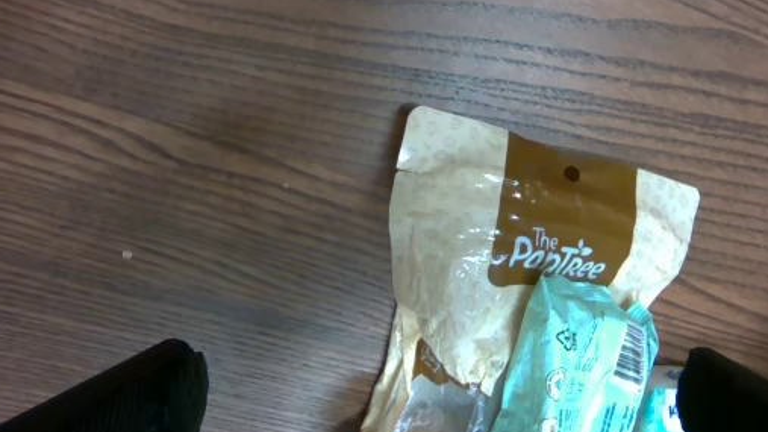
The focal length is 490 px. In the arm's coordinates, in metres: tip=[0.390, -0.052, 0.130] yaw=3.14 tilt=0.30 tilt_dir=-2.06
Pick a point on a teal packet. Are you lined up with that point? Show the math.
Teal packet: at (585, 350)
Spot straight below the gripper: (397, 229)
Error right in the image ≈ 0.075 m
Error up in the image ≈ -0.049 m
Image right, in the arm's axes = (cos(yaw), sin(yaw)) = (cos(3.14), sin(3.14)) = (-1.000, 0.002)
Image up, in the arm's axes = (-sin(yaw), cos(yaw)) = (-0.002, -1.000)
Move = error right × image right + error up × image up = 0.075 × (-1.000, 0.002) + (-0.049) × (-0.002, -1.000) = (-0.075, 0.049) m
New position = tip + move = (0.390, -0.052) + (-0.075, 0.049) = (0.315, -0.003) m
Distance to move = √((-0.075)² + 0.049²) = 0.090 m
Lined up (within 0.02 m)? 0.090 ≥ 0.02, so no
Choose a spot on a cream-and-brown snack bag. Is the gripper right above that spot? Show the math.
Cream-and-brown snack bag: at (515, 209)
Spot straight below the gripper: (397, 229)
Error right in the image ≈ 0.048 m
Error up in the image ≈ 0.007 m
Image right, in the arm's axes = (cos(yaw), sin(yaw)) = (cos(3.14), sin(3.14)) = (-1.000, 0.002)
Image up, in the arm's axes = (-sin(yaw), cos(yaw)) = (-0.002, -1.000)
Move = error right × image right + error up × image up = 0.048 × (-1.000, 0.002) + 0.007 × (-0.002, -1.000) = (-0.048, -0.007) m
New position = tip + move = (0.390, -0.052) + (-0.048, -0.007) = (0.342, -0.059) m
Distance to move = √((-0.048)² + (-0.007)²) = 0.049 m
Lined up (within 0.02 m)? 0.049 ≥ 0.02, so no
